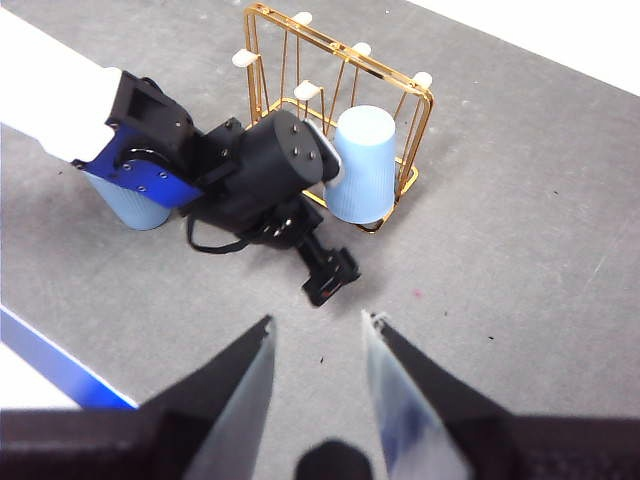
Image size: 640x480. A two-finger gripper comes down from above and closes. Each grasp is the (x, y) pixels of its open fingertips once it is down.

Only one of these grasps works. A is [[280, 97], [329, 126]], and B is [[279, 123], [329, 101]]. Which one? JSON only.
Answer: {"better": "A", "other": "blocked"}

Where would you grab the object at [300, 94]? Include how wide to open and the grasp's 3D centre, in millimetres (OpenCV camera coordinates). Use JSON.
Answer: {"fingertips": [[282, 100], [329, 123]], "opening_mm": 59, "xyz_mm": [-24, -135, 481]}

